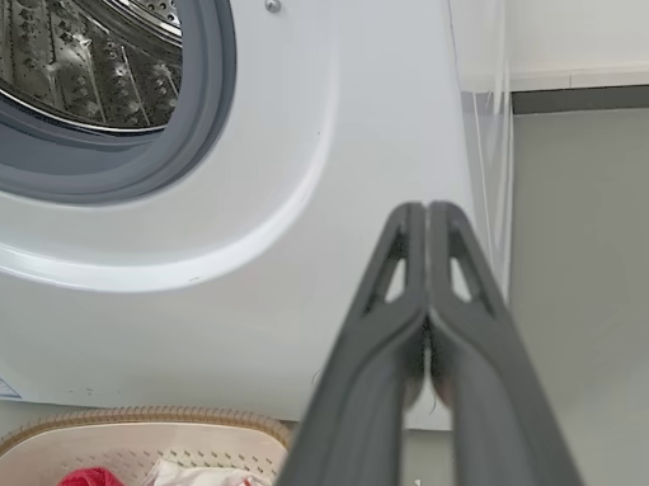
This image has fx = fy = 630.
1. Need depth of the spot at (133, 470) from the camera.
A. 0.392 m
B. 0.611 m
B.
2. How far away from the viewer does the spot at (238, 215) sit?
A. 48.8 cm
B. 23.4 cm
A.
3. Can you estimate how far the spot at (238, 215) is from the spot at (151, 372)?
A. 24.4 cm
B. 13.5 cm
A.
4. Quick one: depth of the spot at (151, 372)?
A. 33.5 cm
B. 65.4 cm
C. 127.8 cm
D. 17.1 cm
B.
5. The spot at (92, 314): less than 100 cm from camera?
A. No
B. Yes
B.
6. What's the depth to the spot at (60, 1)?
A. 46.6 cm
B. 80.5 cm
B.
